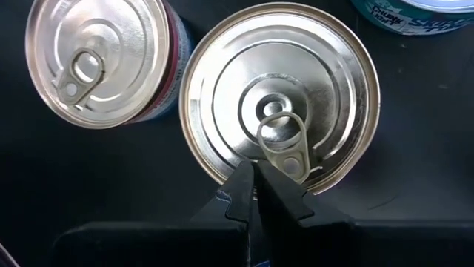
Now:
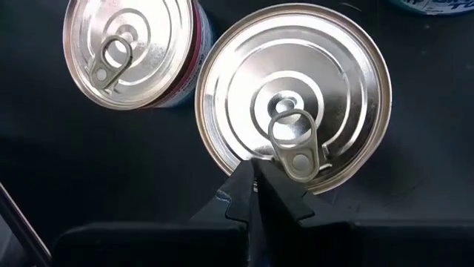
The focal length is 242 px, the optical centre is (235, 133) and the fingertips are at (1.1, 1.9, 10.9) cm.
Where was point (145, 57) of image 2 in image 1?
[119, 71]
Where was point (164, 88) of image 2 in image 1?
[141, 105]
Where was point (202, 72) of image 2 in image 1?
[185, 76]
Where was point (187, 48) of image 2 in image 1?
[164, 61]
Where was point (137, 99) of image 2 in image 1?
[113, 116]
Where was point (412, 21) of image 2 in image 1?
[390, 40]
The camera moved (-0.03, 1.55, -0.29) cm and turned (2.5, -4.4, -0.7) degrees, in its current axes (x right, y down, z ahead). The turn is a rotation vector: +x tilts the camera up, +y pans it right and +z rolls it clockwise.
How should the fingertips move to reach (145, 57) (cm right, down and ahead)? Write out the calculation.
Same point in image 1: (119, 71)
Lens distortion: small
Without the rotation = (119, 71) rotated by (-2.5, 4.4, 0.7) degrees = (143, 83)
Disparity in y = 83 - 57 = 26 px
Pixels from centre = 83 - 133 = -50 px
Depth = (focal length * move down - pixels from centre * move ahead) / disparity = (242 * 1.55 - (-50) * (-0.29)) / 26 = (375.1 - 14.5) / 26 = 360.6 / 26 = 13.9 cm
Right of the camera = (x - centre x) * depth / focal length = (145 - 235) * 13.9 / 242 = -5.2 cm
Down from the camera = (y - centre y) * depth / focal length = (57 - 133) * 13.9 / 242 = -4.4 cm
From the fingertips = (right, down, depth) - fingertips = (-5.2, -4.4, 13.9) - (1.1, 1.9, 10.9) = (-6.3, -6.3, 3.0) cm
Between the fingers? no
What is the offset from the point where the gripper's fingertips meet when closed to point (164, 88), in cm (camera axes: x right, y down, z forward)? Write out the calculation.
Same point in image 1: (141, 105)
Lens distortion: small
Without the rotation = (141, 105) rotated by (-2.5, 4.4, 0.7) degrees = (162, 115)
Disparity in y = 115 - 88 = 27 px
Pixels from centre = 115 - 133 = -18 px
Depth = (focal length * move down - pixels from centre * move ahead) / disparity = (242 * 1.55 - (-18) * (-0.29)) / 27 = (375.1 - 5.22) / 27 = 369.88 / 27 = 13.7 cm
Right of the camera = (x - centre x) * depth / focal length = (164 - 235) * 13.7 / 242 = -4.0 cm
Down from the camera = (y - centre y) * depth / focal length = (88 - 133) * 13.7 / 242 = -2.5 cm
From the fingertips = (right, down, depth) - fingertips = (-4.0, -2.5, 13.7) - (1.1, 1.9, 10.9) = (-5.1, -4.4, 2.8) cm
Between the fingers? no
